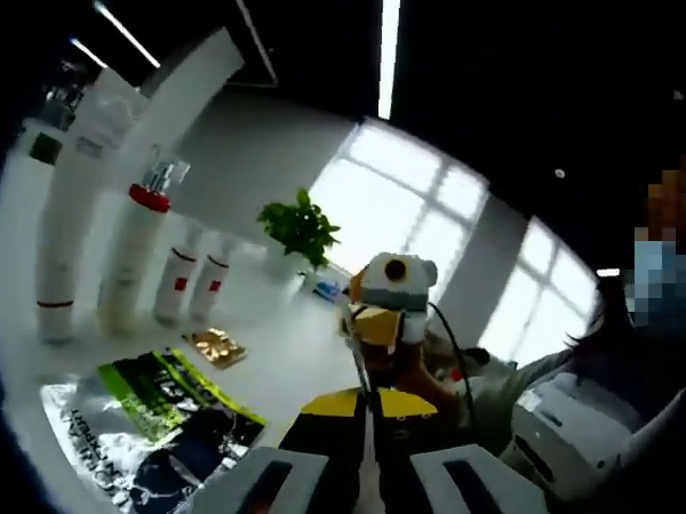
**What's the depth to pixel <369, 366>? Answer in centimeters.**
22.5 cm

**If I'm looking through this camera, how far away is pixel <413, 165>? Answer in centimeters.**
260.0 cm

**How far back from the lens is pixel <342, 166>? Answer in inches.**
104.1 in

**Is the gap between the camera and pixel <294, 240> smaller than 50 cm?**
no

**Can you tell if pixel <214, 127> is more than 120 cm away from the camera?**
yes

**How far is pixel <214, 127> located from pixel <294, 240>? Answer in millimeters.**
3059 mm

